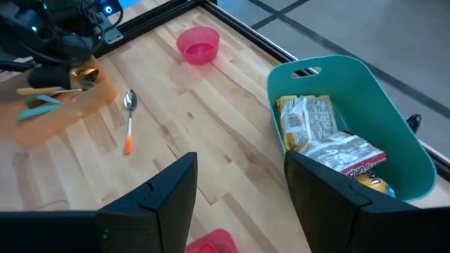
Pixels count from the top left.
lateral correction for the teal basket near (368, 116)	Right.
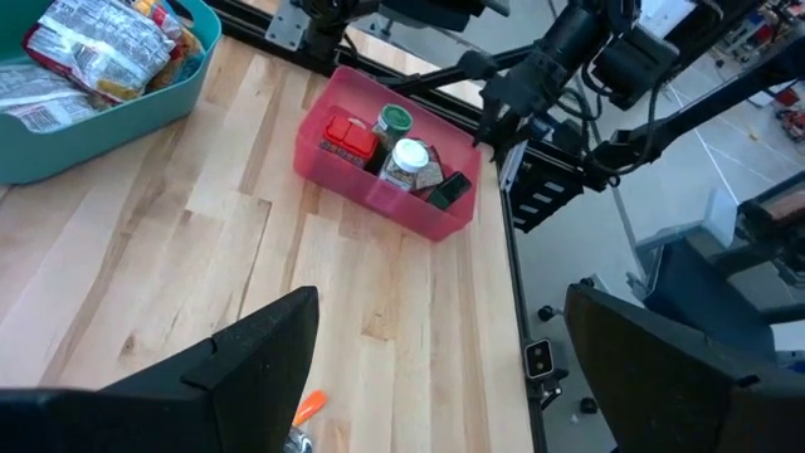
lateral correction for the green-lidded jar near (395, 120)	Left.
